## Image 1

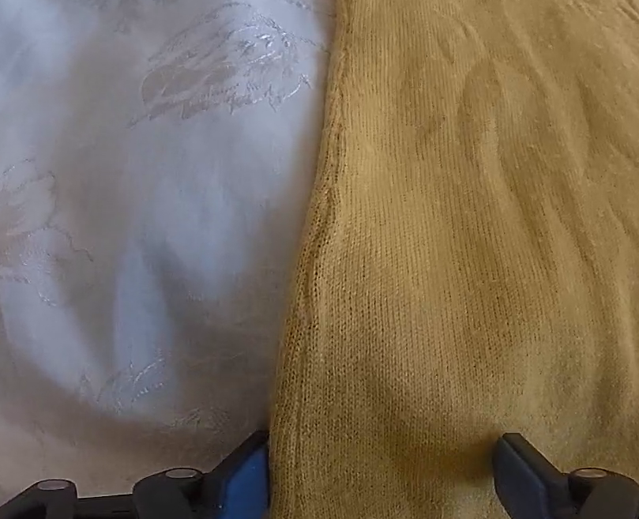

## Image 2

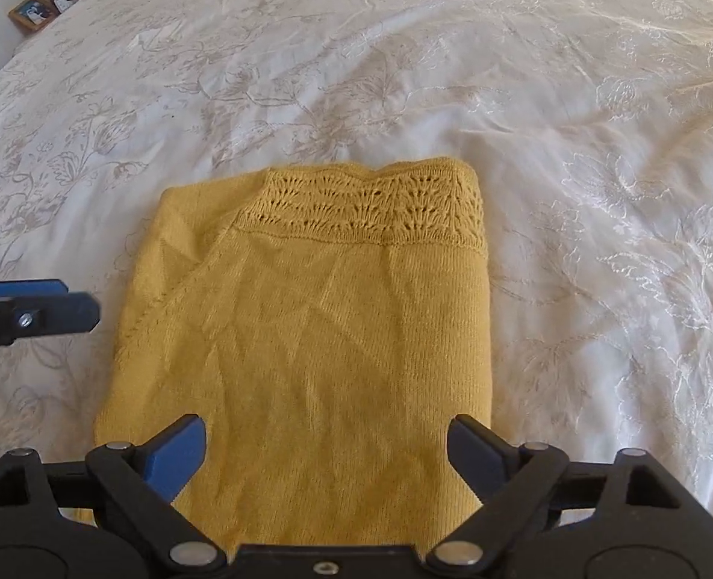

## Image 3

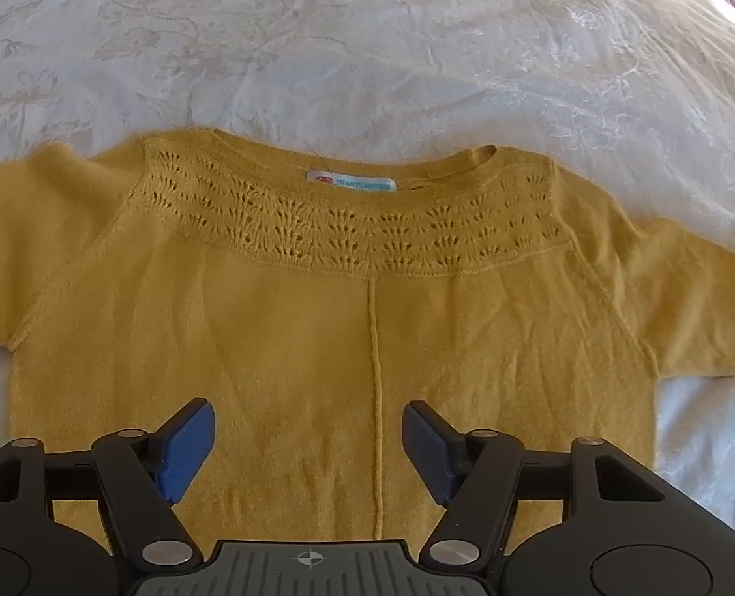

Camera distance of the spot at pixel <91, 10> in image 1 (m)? 0.199 metres
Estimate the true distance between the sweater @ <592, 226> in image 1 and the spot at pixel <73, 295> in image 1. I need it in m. 0.163 metres
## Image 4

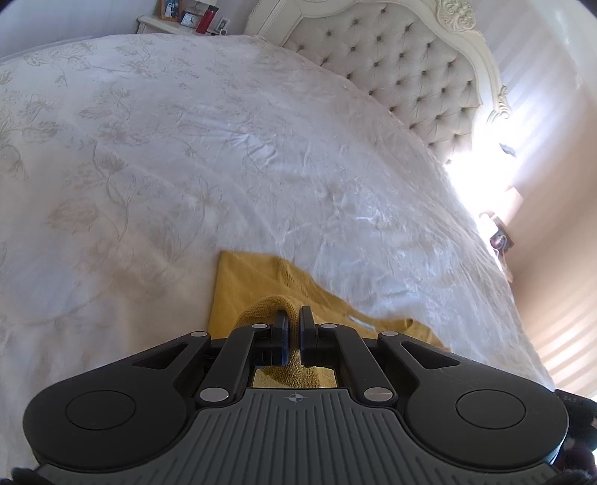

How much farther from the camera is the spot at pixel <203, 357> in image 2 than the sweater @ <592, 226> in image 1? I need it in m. 0.038 metres
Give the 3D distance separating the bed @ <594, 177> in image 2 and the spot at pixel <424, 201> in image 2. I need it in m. 0.130 metres
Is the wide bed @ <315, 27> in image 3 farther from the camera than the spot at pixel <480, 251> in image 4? No
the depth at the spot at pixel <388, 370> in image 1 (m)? 0.146 metres
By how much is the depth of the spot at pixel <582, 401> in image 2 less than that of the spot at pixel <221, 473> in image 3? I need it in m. 0.044 metres
